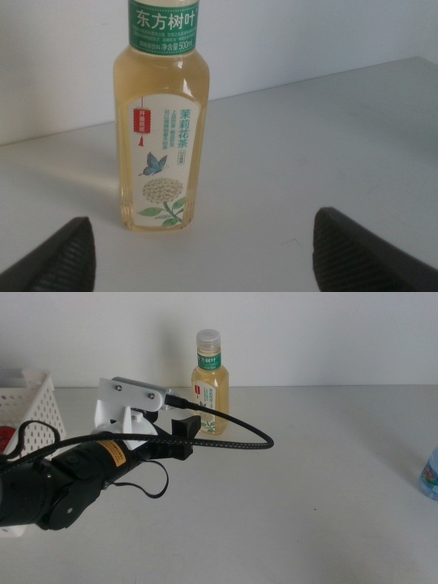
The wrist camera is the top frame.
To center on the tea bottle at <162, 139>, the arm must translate left.
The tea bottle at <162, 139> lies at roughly 22.8 centimeters from the camera.
